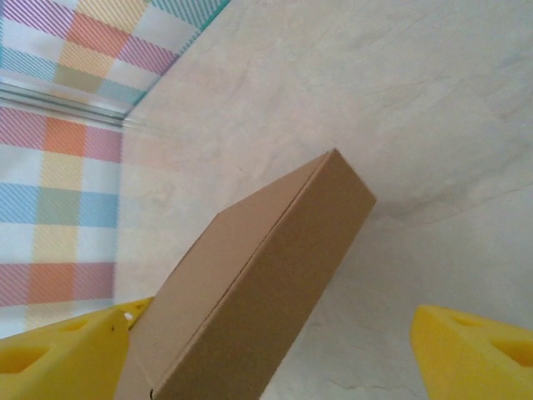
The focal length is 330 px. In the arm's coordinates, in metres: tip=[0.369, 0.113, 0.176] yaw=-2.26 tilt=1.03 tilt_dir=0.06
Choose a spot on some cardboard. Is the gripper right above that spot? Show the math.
Cardboard: pixel (213, 337)
Where the gripper would land: (472, 295)
Gap right in the picture ≈ -0.046 m
Gap up in the picture ≈ -0.011 m
Picture right, in the arm's axes = (cos(yaw), sin(yaw)) = (cos(-2.26), sin(-2.26)) = (-0.636, -0.772)
Picture up, in the arm's axes = (-sin(yaw), cos(yaw)) = (0.772, -0.636)
Move = gap right · picture right + gap up · picture up = -0.046 · (-0.636, -0.772) + (-0.011) · (0.772, -0.636) = (0.021, 0.043) m
Goal = tip + move = (0.369, 0.113) + (0.021, 0.043) = (0.390, 0.156) m
Length of the move = √(0.021² + 0.043²) = 0.048 m
Lined up (within 0.02 m)? 0.048 ≥ 0.02, so no
